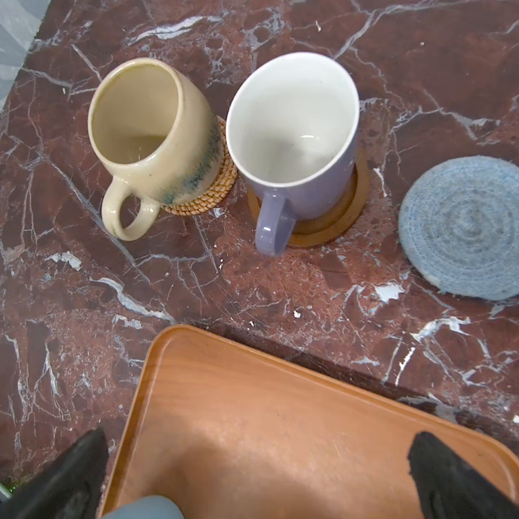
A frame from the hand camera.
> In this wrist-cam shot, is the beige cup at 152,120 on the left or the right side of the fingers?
It's left for the beige cup at 152,120.
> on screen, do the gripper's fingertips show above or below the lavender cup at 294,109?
In the image, the gripper's fingertips are below the lavender cup at 294,109.
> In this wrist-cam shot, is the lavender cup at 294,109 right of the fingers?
yes
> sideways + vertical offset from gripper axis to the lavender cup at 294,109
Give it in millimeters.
You'd move 35 millimeters to the right and 85 millimeters up.
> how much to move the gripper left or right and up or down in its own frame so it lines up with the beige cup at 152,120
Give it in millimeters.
Aligning the claw with the beige cup at 152,120 in the end effector's frame takes 92 millimeters to the left and 76 millimeters up.
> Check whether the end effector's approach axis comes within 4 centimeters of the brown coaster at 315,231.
no
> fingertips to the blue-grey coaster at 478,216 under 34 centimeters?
yes
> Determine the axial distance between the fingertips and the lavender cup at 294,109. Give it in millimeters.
Looks like 204 millimeters.
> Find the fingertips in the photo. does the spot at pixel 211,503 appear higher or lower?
In the photo, the spot at pixel 211,503 appears lower than the fingertips.
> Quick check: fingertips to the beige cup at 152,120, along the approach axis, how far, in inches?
Roughly 10.2 inches ahead of the tips.
